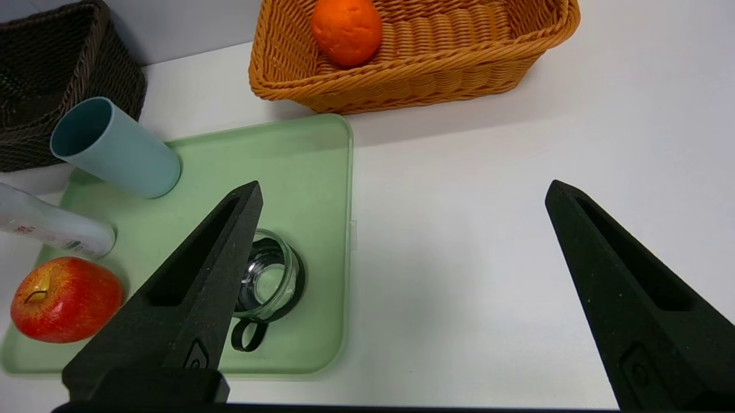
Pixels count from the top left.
Do you think the point at (639, 219) or the point at (561, 133) is closer to the camera? point at (639, 219)
Checking: how far is the point at (561, 133) from the point at (72, 351)? Report lengths in cm. Just the number. 53.1
What depth does the camera see the point at (226, 350) at? Report lengths in cm. Just the number. 33.6
Tell me if the point at (158, 156) is nearer to the camera than 50 centimetres. Yes or no? Yes
Which one's nearer, the point at (365, 369) or the point at (72, 351)? point at (365, 369)
How much distance separates the camera from the point at (167, 344)? Report lengths in cm. Just the number. 6.9
Measure the point at (226, 350) to the point at (158, 156), straight line. Report lengths in cm. Just the number. 22.7
